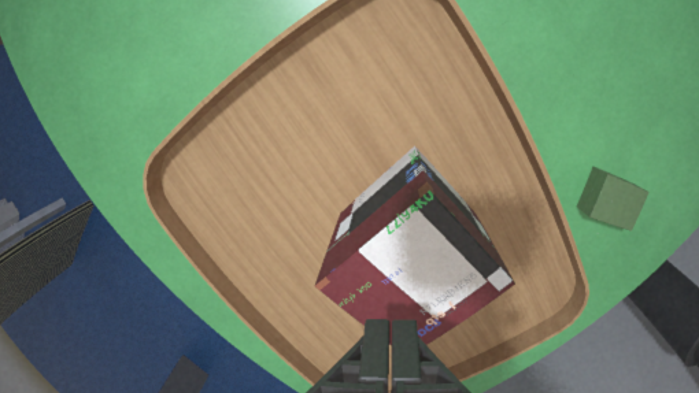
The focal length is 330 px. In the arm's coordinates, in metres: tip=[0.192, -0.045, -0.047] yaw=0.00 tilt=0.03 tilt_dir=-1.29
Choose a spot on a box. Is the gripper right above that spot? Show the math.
Box: at (411, 254)
Spot straight below the gripper: (391, 284)
Offset right in the picture ≈ 0.008 m
Offset up in the picture ≈ 0.015 m
Picture right, in the arm's axes = (cos(yaw), sin(yaw)) = (cos(0.00), sin(0.00)) = (1.000, 0.000)
Picture up, in the arm's axes = (-sin(yaw), cos(yaw)) = (0.000, 1.000)
Move = offset right × picture right + offset up × picture up = 0.008 × (1.000, 0.000) + 0.015 × (0.000, 1.000) = (0.008, 0.015) m
New position = tip + move = (0.192, -0.045) + (0.008, 0.015) = (0.200, -0.030) m
Length of the move = √(0.008² + 0.015²) = 0.017 m
Lined up (within 0.02 m)? 0.017 < 0.02, so yes
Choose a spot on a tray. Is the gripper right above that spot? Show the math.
Tray: at (333, 143)
Spot straight below the gripper: (391, 284)
Offset right in the picture ≈ -0.035 m
Offset up in the picture ≈ 0.043 m
Picture right, in the arm's axes = (cos(yaw), sin(yaw)) = (cos(0.00), sin(0.00)) = (1.000, 0.000)
Picture up, in the arm's axes = (-sin(yaw), cos(yaw)) = (0.000, 1.000)
Move = offset right × picture right + offset up × picture up = -0.035 × (1.000, 0.000) + 0.043 × (0.000, 1.000) = (-0.035, 0.043) m
New position = tip + move = (0.192, -0.045) + (-0.035, 0.043) = (0.157, -0.002) m
Length of the move = √((-0.035)² + 0.043²) = 0.055 m
Lined up (within 0.02 m)? 0.055 ≥ 0.02, so no
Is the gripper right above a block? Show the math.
Block: at (611, 199)
Spot straight below the gripper: (391, 284)
Offset right in the picture ≈ 0.149 m
Offset up in the picture ≈ 0.014 m
Picture right, in the arm's axes = (cos(yaw), sin(yaw)) = (cos(0.00), sin(0.00)) = (1.000, 0.000)
Picture up, in the arm's axes = (-sin(yaw), cos(yaw)) = (0.000, 1.000)
Move = offset right × picture right + offset up × picture up = 0.149 × (1.000, 0.000) + 0.014 × (0.000, 1.000) = (0.149, 0.014) m
New position = tip + move = (0.192, -0.045) + (0.149, 0.014) = (0.341, -0.031) m
Length of the move = √(0.149² + 0.014²) = 0.150 m
Lined up (within 0.02 m)? 0.150 ≥ 0.02, so no
